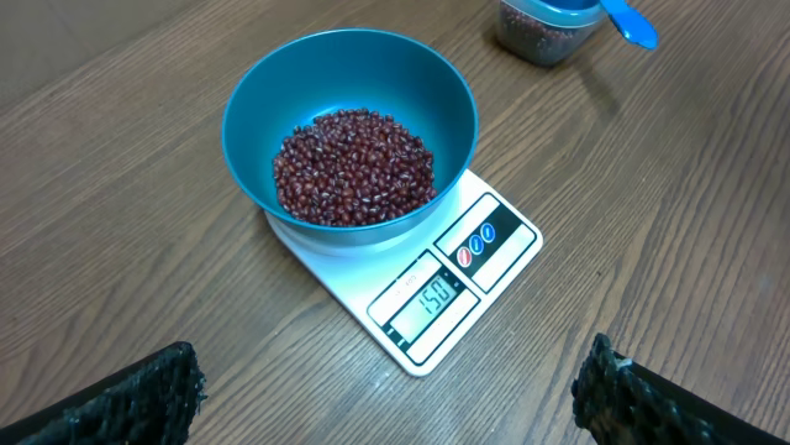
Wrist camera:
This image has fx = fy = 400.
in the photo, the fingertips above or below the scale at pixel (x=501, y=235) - below
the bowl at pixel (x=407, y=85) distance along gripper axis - 267 mm
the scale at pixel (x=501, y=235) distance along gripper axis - 212 mm
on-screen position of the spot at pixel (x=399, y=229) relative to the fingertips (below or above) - above
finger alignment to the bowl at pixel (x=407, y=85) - right 9 mm, up 30 mm
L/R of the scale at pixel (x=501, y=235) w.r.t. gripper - right
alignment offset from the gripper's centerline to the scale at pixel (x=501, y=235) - right 83 mm, down 76 mm
